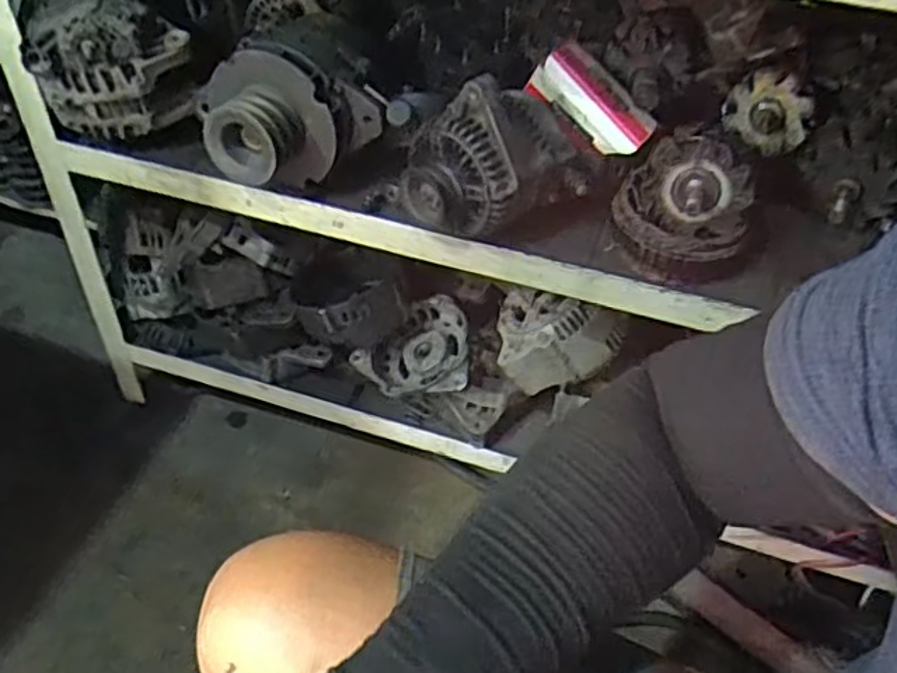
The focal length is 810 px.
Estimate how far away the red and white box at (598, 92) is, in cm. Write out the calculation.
Endpoints: (544, 60), (643, 144)
Actual span ≈ 13.3 cm
Span in pixels = √((643 − 544)² + (144 − 60)²) = 130 px
Depth = focal length × actual span / span in pixels = 810 × 13.3 / 130 = 82.9 cm
